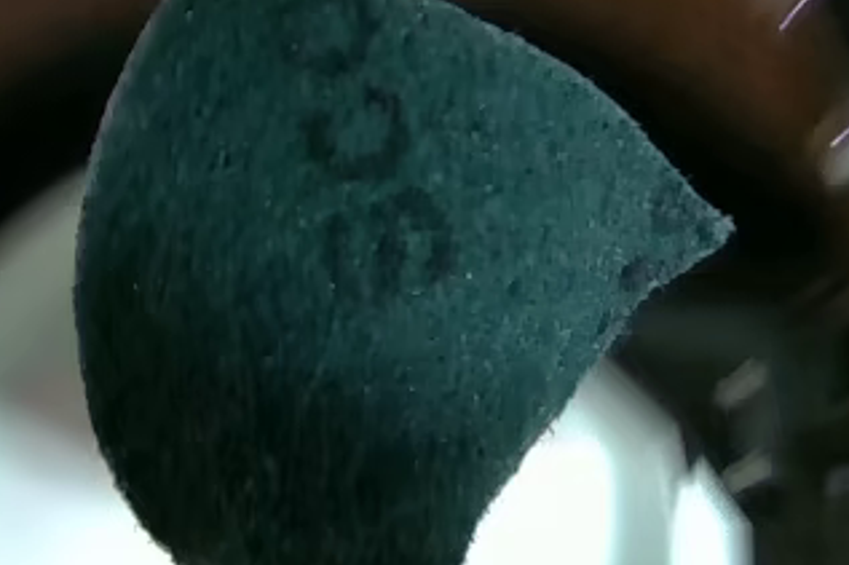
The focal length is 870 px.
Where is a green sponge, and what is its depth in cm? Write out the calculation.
Position in the image: (387, 215)
Edges: (148, 527), (505, 34)
Size in the image = √((505 - 148)² + (527 - 34)²) = 609 px
Real size ≈ 5.2 cm
Distance = focal length · real size / size in the image = 870 · 5.2 / 609 = 7.4 cm
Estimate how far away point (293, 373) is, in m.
0.069
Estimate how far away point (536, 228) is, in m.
0.073
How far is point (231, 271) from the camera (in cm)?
7.0
